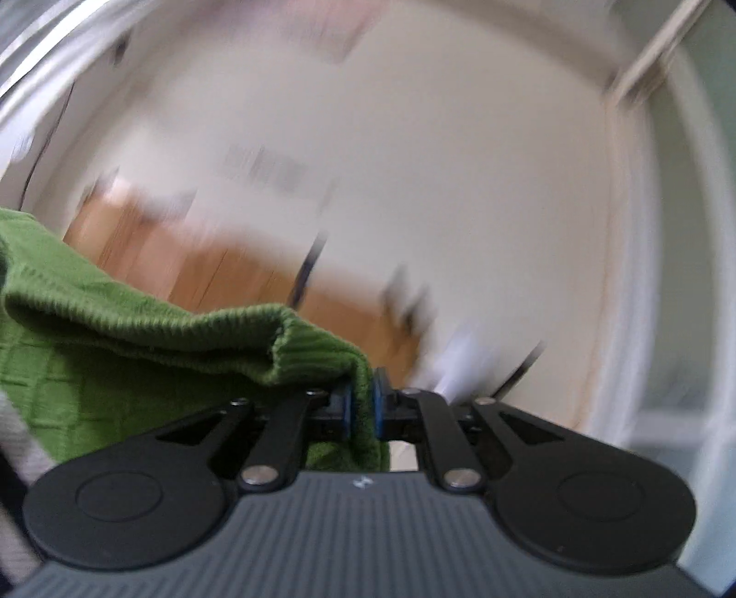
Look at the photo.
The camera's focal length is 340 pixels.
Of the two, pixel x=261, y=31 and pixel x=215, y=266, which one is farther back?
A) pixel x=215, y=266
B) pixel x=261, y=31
B
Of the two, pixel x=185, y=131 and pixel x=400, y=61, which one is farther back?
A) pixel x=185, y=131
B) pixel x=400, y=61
B
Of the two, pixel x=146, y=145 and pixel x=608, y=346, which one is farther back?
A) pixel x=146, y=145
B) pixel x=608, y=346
A
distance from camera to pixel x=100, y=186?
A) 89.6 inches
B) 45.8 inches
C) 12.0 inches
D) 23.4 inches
D
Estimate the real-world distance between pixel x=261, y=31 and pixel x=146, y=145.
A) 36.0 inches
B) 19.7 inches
B
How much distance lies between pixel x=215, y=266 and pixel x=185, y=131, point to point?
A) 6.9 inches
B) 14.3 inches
B
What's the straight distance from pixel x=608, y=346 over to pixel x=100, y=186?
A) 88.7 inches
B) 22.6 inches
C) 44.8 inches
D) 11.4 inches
C
